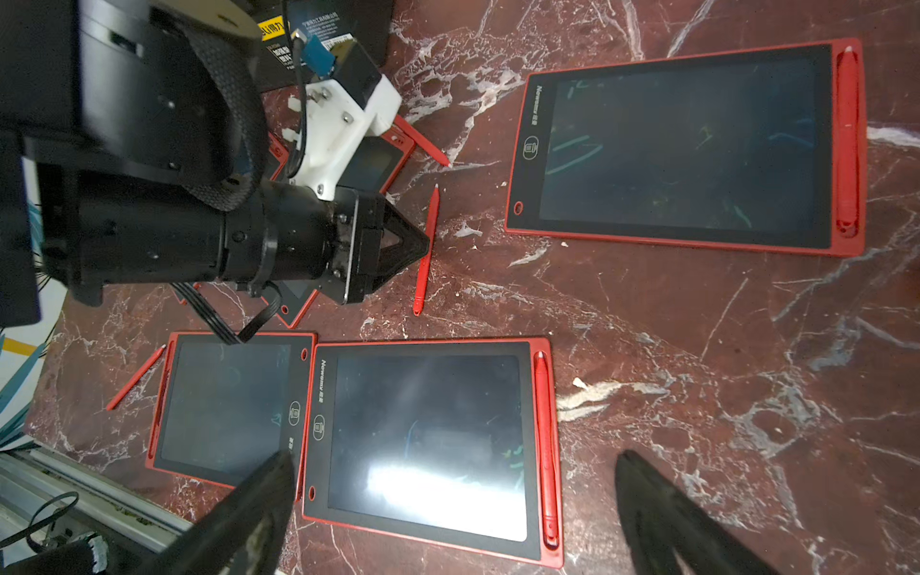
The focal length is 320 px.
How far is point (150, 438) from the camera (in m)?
0.373
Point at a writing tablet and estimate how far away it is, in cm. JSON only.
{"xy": [432, 440], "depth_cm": 26.3}
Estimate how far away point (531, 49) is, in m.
0.307
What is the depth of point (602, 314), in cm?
24.2
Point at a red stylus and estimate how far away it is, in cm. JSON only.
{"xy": [436, 194], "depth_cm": 30.9}
